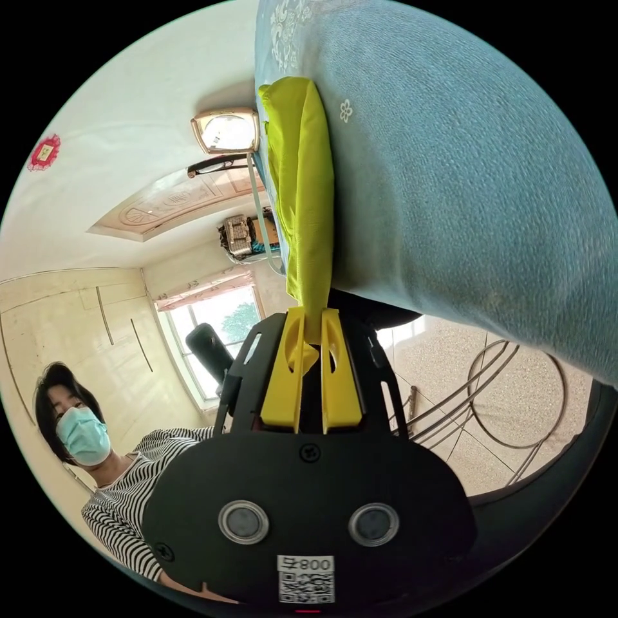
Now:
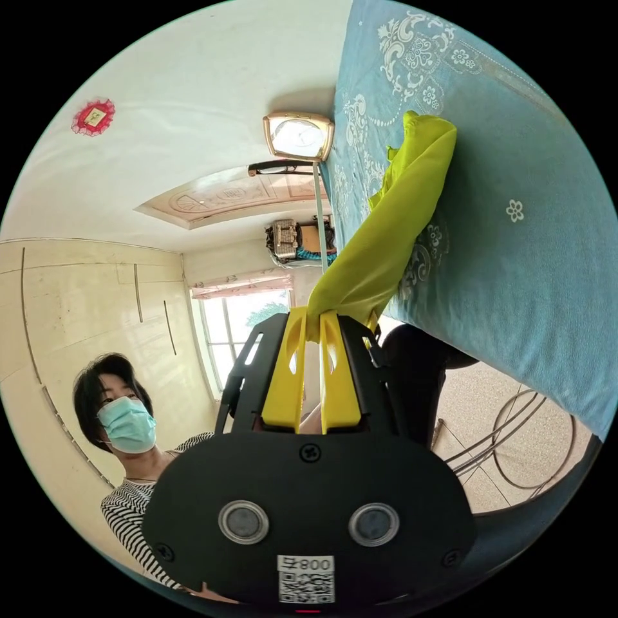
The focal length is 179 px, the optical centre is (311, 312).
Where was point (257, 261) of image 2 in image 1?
[216, 262]
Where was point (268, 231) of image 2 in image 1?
[220, 230]
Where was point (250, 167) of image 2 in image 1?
[189, 169]
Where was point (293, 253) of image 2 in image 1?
[248, 248]
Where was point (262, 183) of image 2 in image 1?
[205, 183]
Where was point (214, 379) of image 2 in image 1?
[196, 390]
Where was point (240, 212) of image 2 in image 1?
[190, 216]
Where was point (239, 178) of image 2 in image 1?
[181, 182]
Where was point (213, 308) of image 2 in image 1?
[181, 317]
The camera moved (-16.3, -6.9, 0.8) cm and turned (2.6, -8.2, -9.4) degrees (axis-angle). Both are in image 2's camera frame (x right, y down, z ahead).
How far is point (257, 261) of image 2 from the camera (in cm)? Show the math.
Same point in image 1: (216, 262)
Lens distortion: too large to triangulate
Depth ≈ 384.5 cm
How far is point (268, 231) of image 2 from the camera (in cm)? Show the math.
Same point in image 1: (220, 230)
Lens distortion: too large to triangulate
Depth ≈ 304.0 cm
